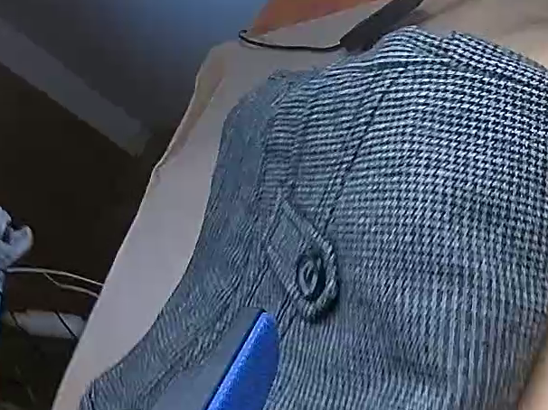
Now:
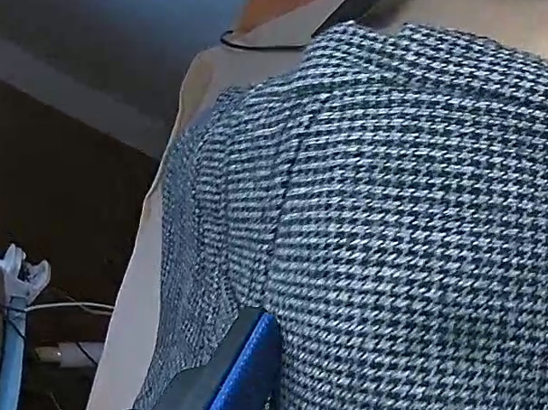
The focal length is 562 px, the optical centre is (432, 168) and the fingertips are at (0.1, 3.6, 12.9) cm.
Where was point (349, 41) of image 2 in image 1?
[416, 38]
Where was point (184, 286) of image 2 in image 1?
[232, 219]
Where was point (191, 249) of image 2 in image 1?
[249, 185]
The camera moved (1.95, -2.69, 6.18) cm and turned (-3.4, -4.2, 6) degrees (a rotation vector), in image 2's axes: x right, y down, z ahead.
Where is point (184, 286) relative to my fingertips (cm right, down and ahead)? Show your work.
Same point in image 1: (232, 219)
Lens distortion: too large to triangulate
Estimated depth ~ 18.8 cm
Right of the camera ~ -9.1 cm
Down from the camera ~ 4.4 cm
From the fingertips = (right, down, depth) - fingertips = (-9.1, 4.4, 18.8) - (0.1, 3.6, 12.9) = (-9.2, 0.8, 5.9) cm
Between the fingers? no
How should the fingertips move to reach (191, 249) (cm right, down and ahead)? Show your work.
Same point in image 1: (249, 185)
Lens distortion: too large to triangulate
Estimated depth ~ 18.0 cm
Right of the camera ~ -8.3 cm
Down from the camera ~ 2.8 cm
From the fingertips = (right, down, depth) - fingertips = (-8.3, 2.8, 18.0) - (0.1, 3.6, 12.9) = (-8.4, -0.8, 5.1) cm
Between the fingers? no
